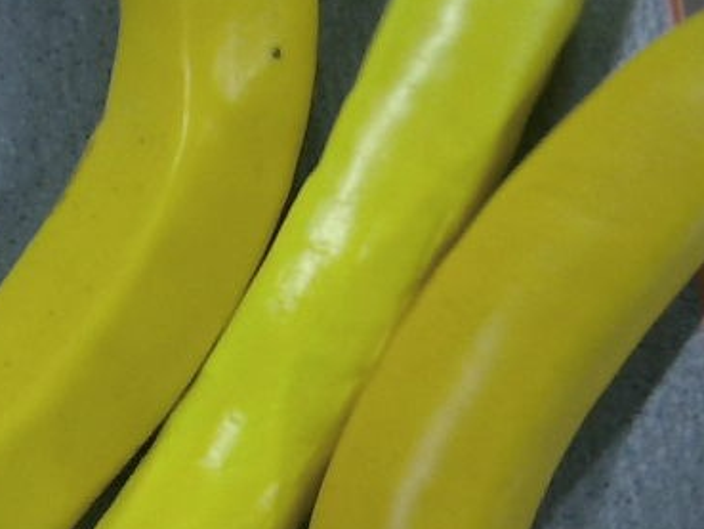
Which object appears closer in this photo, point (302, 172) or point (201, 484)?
point (201, 484)

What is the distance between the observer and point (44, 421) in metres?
0.159

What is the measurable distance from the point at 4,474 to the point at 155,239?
4.9cm

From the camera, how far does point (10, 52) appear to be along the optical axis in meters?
0.184

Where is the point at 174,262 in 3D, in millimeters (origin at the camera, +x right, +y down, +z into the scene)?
(-33, 0, 164)

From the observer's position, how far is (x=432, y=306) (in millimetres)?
159

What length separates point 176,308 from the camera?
0.165 m

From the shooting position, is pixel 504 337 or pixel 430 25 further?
pixel 430 25

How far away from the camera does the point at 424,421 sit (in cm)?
14.9

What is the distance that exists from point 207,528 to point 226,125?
0.074 meters

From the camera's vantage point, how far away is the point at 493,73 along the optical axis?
171mm

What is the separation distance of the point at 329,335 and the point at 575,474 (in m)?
0.069

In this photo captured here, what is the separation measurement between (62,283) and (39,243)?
1.1cm

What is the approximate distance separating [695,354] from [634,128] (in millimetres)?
67

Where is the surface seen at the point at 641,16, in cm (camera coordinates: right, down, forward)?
(6.3, -5.4, 19.2)

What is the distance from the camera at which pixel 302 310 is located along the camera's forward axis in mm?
167

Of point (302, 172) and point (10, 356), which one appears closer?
point (10, 356)

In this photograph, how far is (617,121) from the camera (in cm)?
15.3

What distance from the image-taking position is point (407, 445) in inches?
5.86

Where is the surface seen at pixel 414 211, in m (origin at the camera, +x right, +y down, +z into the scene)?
(0.012, -0.010, 0.169)
